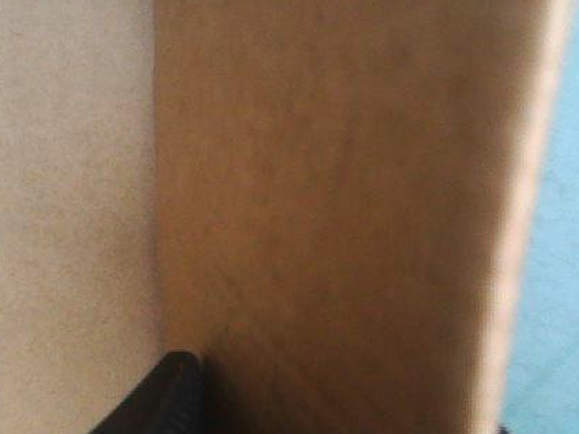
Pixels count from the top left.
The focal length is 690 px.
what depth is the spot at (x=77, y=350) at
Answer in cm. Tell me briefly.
The depth of the spot at (x=77, y=350) is 17.0 centimeters.
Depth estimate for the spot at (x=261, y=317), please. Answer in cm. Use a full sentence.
The picture puts the spot at (x=261, y=317) at a depth of 10.4 centimeters.
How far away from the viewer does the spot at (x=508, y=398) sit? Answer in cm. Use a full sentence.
In camera coordinates, the spot at (x=508, y=398) has a depth of 17.4 centimeters.
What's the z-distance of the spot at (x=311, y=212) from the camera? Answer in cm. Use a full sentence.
From the lens, the spot at (x=311, y=212) is about 8.7 centimeters away.
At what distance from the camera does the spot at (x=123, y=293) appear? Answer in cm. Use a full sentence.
Seen from the camera, the spot at (x=123, y=293) lies at a depth of 16.8 centimeters.
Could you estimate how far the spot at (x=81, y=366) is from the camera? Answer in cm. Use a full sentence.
The range from the camera to the spot at (x=81, y=366) is 17.1 centimeters.
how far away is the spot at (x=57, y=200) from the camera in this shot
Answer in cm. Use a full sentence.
The distance from the camera to the spot at (x=57, y=200) is 16.4 centimeters.
